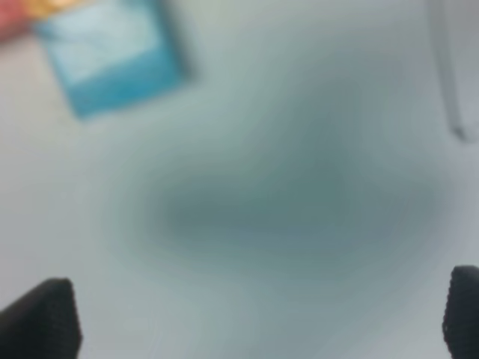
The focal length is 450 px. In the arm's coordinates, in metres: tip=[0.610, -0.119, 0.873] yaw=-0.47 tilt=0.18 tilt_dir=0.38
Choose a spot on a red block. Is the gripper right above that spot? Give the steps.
Red block: at (13, 20)
Going straight down, the gripper lands at: (213, 187)
Error right in the picture ≈ -0.073 m
Error up in the picture ≈ 0.072 m
Picture right, in the arm's axes = (cos(yaw), sin(yaw)) = (cos(-0.47), sin(-0.47)) = (0.892, -0.453)
Picture up, in the arm's axes = (-sin(yaw), cos(yaw)) = (0.453, 0.892)
Move = error right · picture right + error up · picture up = -0.073 · (0.892, -0.453) + 0.072 · (0.453, 0.892) = (-0.032, 0.097) m
Target = tip + move = (0.610, -0.119) + (-0.032, 0.097) = (0.578, -0.022) m
Length of the move = √((-0.032)² + 0.097²) = 0.102 m
Lined up (within 0.02 m)? 0.102 ≥ 0.02, so no
